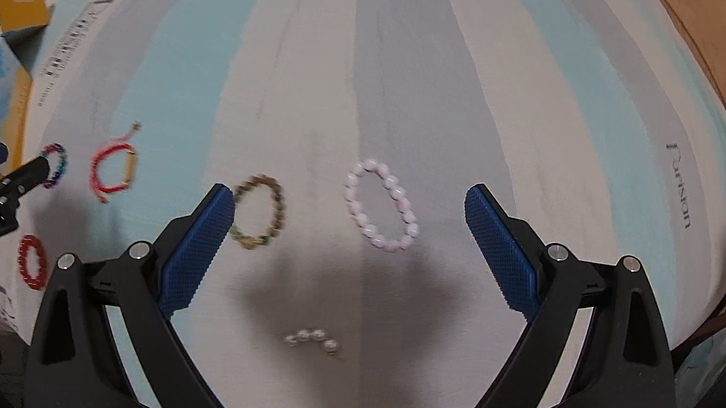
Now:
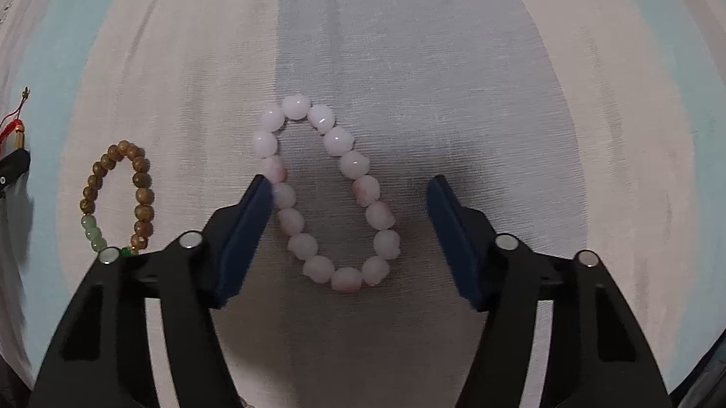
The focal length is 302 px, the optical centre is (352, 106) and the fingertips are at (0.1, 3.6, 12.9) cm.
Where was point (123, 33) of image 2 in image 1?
[246, 103]
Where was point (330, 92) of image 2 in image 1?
[388, 159]
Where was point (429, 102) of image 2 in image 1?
[438, 168]
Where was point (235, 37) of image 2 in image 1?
[331, 121]
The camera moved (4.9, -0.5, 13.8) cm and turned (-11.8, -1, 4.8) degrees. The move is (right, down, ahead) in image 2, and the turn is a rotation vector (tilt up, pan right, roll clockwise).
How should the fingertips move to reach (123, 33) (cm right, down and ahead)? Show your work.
In image 1: (246, 103)
Lens distortion: too large to triangulate
Depth ≈ 16.1 cm
Right of the camera ≈ -15.9 cm
Down from the camera ≈ -5.1 cm
From the fingertips = (right, down, depth) − fingertips = (-15.9, -5.1, 16.1) − (0.1, 3.6, 12.9) = (-16.0, -8.7, 3.2) cm
If I closed now, would that point be between the fingertips? no
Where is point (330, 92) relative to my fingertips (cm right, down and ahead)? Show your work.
In image 1: (388, 159)
Lens distortion: small
With the camera's turn undone = (388, 159) rotated by (11.8, 1, -4.8) degrees = (395, 93)
Parallax in x = 395 − 330 = 65 px
Pixels from centre = 395 − 352 = 43 px
Depth = (focal length × move right − pixels from centre × move ahead) ÷ parallax = (302 × 4.9 − 43 × 13.8) ÷ 65 = (1479.8 − 593.4) ÷ 65 = 886.4 ÷ 65 = 13.6 cm
Right of the camera = (x − centre x) × depth ÷ focal length = (330 − 352) × 13.6 ÷ 302 = -1.0 cm
Down from the camera = (y − centre y) × depth ÷ focal length = (92 − 106) × 13.6 ÷ 302 = -0.6 cm
From the fingertips = (right, down, depth) − fingertips = (-1.0, -0.6, 13.6) − (0.1, 3.6, 12.9) = (-1.1, -4.2, 0.7) cm
If I closed now, would that point be between the fingertips? no
